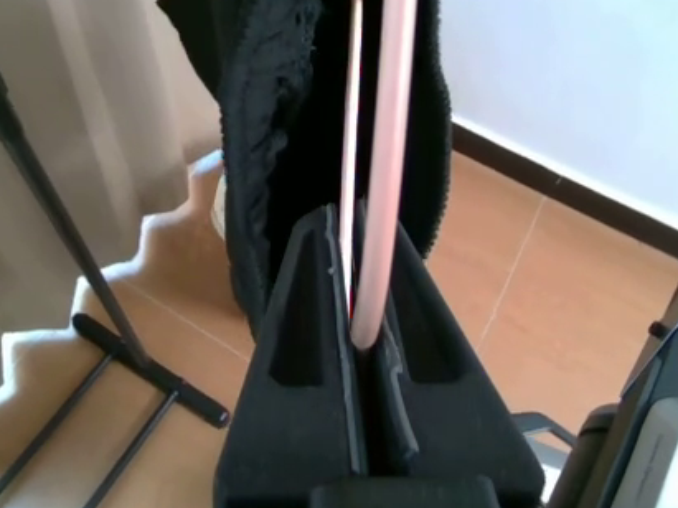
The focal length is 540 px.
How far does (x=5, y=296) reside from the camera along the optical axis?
0.970 meters

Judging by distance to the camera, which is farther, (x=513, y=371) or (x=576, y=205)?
(x=576, y=205)

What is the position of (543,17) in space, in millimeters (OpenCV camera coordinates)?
(440, -512, 1185)

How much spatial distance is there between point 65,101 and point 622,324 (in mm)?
1305

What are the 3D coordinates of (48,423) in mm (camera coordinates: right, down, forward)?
(-590, 344, 1061)

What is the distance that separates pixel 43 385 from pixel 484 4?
127.5 cm

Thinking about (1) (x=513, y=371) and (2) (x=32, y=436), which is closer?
(2) (x=32, y=436)

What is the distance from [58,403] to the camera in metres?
1.092

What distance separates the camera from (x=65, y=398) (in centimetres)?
109.8

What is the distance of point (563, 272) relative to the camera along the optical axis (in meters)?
1.414

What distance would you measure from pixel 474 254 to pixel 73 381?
0.993 meters

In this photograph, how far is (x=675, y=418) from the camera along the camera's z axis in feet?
1.056

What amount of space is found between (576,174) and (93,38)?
47.11 inches

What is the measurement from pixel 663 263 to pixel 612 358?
34.2 centimetres

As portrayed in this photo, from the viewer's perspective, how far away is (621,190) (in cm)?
141.5

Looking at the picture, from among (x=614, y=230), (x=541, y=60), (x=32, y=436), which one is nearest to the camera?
(x=32, y=436)

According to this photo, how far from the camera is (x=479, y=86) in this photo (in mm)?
1398

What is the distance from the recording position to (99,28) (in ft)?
2.627

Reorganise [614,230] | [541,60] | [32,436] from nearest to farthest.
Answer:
[32,436], [541,60], [614,230]

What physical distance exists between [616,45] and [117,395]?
1277 mm

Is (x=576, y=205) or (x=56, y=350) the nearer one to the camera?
(x=56, y=350)

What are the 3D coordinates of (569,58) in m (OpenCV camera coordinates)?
(0.510, -0.435, 1.222)

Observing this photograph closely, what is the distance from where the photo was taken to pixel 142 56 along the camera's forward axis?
89.8cm
